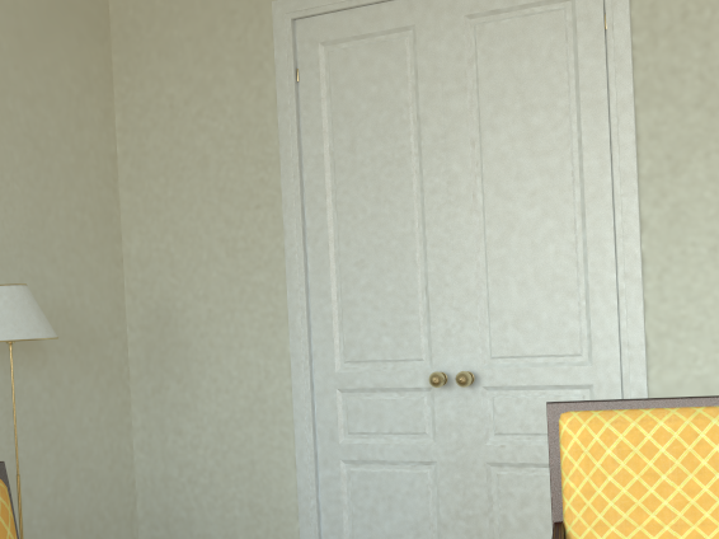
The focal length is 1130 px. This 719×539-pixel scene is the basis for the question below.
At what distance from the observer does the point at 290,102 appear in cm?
522

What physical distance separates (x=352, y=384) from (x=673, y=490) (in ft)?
7.46

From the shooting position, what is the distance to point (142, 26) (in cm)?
563

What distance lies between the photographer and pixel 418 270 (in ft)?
16.3

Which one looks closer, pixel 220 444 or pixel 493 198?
pixel 493 198

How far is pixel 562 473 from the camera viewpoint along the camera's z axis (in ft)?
10.1

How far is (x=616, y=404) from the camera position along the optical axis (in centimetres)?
308

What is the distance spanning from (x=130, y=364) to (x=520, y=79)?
2.39 meters

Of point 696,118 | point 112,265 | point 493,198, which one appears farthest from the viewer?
point 112,265

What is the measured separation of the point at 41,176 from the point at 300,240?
1233 mm

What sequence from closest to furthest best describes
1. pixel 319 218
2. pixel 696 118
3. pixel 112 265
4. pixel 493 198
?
1. pixel 696 118
2. pixel 493 198
3. pixel 319 218
4. pixel 112 265

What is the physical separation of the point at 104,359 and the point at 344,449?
130 cm

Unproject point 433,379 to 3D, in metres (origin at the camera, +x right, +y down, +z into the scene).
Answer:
(0.32, 0.47, 4.79)

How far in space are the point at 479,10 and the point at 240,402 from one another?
6.84 feet

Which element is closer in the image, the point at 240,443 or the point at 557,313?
the point at 557,313

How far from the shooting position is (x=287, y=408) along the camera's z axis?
523 cm

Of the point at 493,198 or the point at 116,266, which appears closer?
the point at 493,198

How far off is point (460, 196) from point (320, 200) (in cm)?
68

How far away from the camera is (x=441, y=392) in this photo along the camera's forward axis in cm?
489

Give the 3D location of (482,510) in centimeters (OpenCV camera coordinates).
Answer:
(53, 103, 480)

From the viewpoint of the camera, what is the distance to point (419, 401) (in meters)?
4.94

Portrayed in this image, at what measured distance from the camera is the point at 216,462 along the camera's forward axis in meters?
5.40

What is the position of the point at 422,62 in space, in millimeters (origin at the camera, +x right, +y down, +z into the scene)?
(270, -890, 4952)
